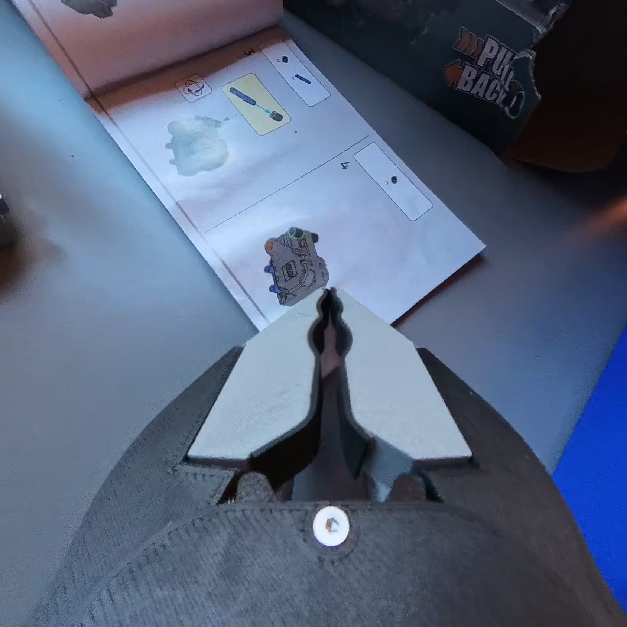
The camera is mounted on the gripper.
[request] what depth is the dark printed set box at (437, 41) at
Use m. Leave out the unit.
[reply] 0.166
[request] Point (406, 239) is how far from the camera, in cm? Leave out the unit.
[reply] 16.7
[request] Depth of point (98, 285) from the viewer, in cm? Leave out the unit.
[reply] 15.1
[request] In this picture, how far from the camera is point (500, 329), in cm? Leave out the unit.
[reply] 15.6
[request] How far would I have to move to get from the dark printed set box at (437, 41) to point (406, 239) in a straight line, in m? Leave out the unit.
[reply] 0.110
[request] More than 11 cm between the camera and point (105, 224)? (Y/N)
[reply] Y.
